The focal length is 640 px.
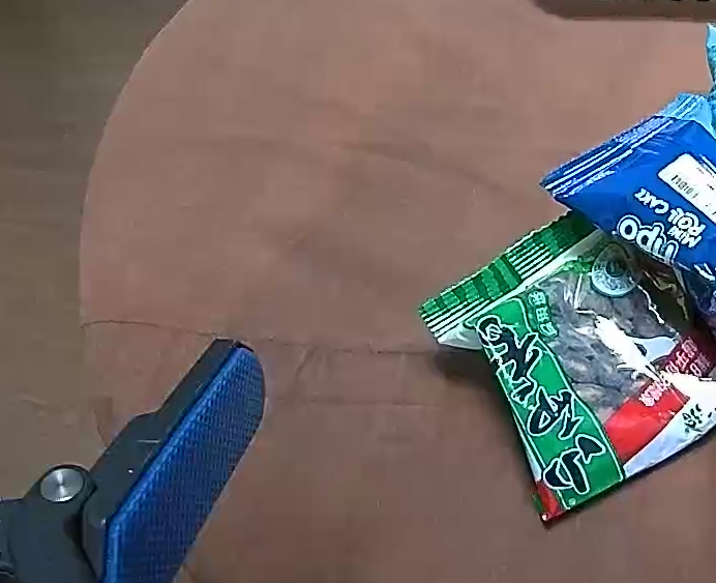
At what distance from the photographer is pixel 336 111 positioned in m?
0.347

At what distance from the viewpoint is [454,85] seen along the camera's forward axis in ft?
1.112

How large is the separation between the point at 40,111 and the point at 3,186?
0.247 m

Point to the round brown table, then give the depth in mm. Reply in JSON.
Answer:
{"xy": [338, 166], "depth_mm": 321}

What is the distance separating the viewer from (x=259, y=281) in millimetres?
289

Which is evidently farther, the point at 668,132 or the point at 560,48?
the point at 560,48

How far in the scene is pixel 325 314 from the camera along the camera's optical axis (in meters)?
0.271

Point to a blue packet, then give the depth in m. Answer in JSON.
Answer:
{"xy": [698, 250], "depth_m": 0.176}

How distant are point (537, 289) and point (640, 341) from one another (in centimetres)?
4.1

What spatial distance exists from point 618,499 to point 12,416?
1089mm

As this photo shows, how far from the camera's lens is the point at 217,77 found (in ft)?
1.280

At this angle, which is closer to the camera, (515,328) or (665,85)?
(515,328)

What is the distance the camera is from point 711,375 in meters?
0.192

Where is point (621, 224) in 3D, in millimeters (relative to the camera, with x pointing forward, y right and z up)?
(193, 84, 21)

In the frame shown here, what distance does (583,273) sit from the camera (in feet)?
0.709

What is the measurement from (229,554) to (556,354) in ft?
0.456

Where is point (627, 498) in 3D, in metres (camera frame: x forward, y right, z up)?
(0.196, 0.085, -0.073)

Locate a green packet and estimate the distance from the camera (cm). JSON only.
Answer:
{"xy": [595, 373], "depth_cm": 20.4}

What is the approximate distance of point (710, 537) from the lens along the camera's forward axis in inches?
7.04

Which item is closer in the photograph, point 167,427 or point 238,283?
point 167,427
